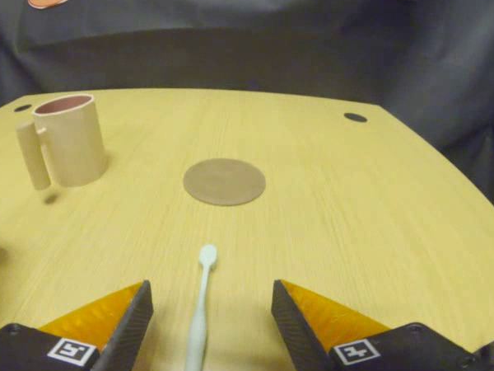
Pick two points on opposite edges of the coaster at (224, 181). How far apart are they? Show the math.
True size ≈ 9.6 cm
Opposite edges: (183, 182), (265, 182)
Apparent size = 265 - 183 = 82 px
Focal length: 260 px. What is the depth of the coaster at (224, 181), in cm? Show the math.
Depth = focal length × true size / apparent size = 260 × 9.6 / 82 = 30.4 cm
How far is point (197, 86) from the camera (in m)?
0.634
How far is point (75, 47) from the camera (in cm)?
58.0
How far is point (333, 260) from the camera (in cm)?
20.0
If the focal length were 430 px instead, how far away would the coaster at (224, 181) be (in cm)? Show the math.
Depth = focal length × true size / apparent size = 430 × 9.6 / 82 = 50.3 cm
